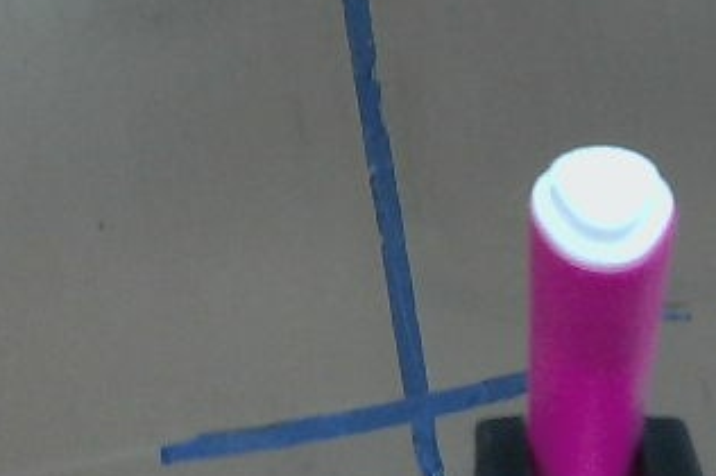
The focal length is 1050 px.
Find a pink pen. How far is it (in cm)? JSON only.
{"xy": [601, 209], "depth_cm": 11.0}
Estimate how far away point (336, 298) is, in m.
0.420
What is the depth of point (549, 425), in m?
0.134
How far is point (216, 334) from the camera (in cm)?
41.2
